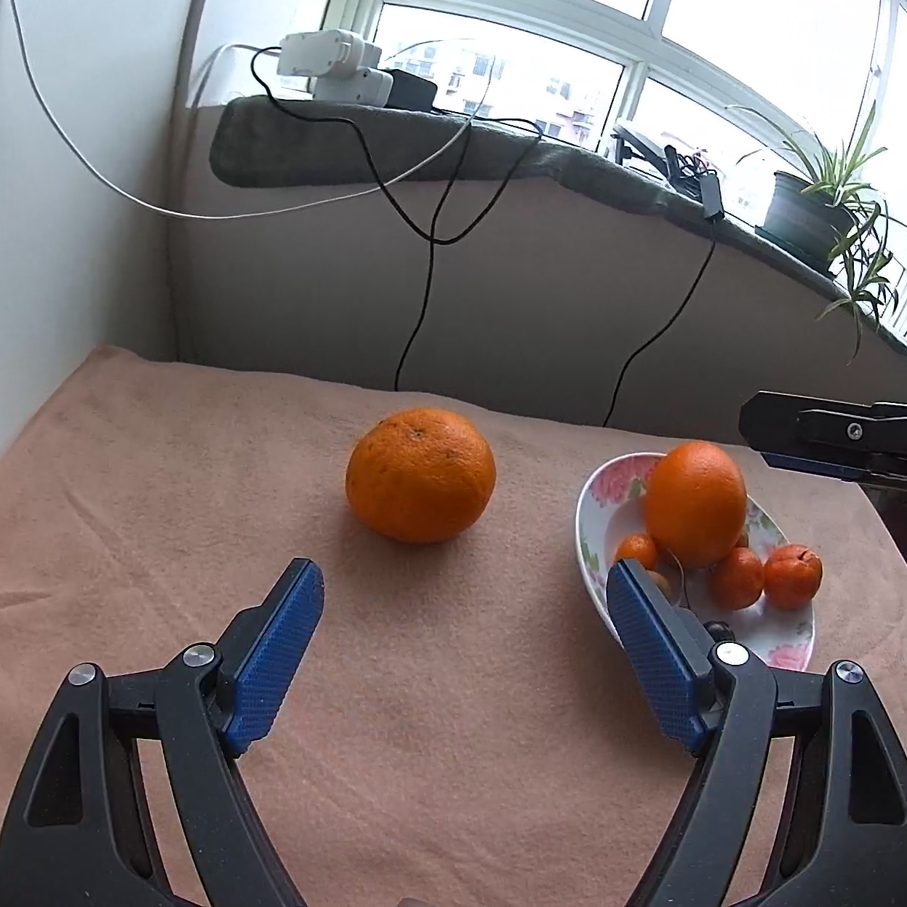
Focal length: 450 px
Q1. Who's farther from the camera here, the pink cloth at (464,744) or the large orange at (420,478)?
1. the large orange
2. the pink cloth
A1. 1.

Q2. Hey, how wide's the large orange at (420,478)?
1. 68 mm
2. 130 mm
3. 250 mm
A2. 1.

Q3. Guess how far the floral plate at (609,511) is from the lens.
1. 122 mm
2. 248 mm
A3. 2.

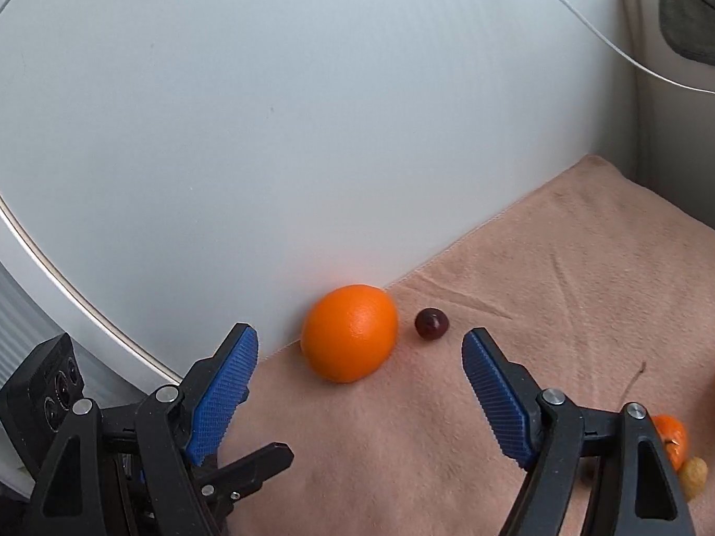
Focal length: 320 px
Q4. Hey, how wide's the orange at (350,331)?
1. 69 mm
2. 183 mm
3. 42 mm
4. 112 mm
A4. 1.

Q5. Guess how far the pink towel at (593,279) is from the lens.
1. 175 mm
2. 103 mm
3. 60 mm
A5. 1.

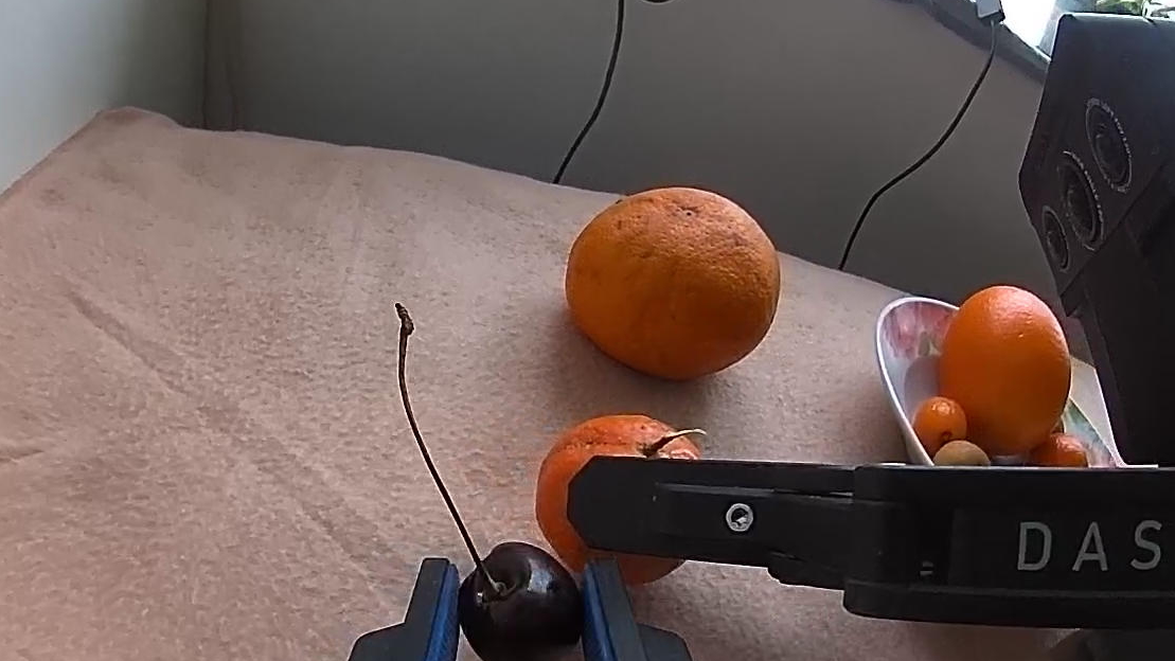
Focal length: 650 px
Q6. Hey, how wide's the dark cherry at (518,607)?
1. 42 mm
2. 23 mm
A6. 2.

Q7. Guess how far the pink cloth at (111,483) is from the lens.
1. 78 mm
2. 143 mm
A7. 2.

